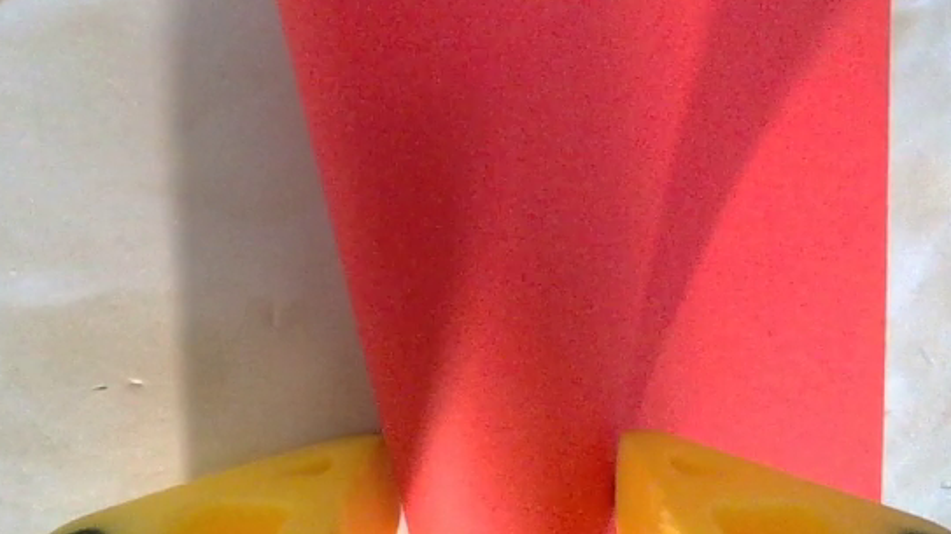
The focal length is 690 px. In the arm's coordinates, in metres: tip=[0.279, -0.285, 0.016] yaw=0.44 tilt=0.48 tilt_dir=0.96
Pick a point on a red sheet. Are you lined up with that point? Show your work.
Red sheet: at (585, 13)
Spot straight below the gripper: (499, 460)
Offset right in the image: about 0.012 m
Offset up in the image: about 0.060 m
Image right, in the arm's axes = (cos(yaw), sin(yaw)) = (cos(0.44), sin(0.44)) = (0.905, 0.426)
Image up, in the arm's axes = (-sin(yaw), cos(yaw)) = (-0.426, 0.905)
Move = offset right * image right + offset up * image up = 0.012 * (0.905, 0.426) + 0.060 * (-0.426, 0.905) = (-0.015, 0.059) m
Goal = tip + move = (0.279, -0.285) + (-0.015, 0.059) = (0.264, -0.226) m
Length of the move = sqrt((-0.015)^2 + 0.059^2) = 0.061 m
Lined up (within 0.02 m)? 0.061 >= 0.02, so no
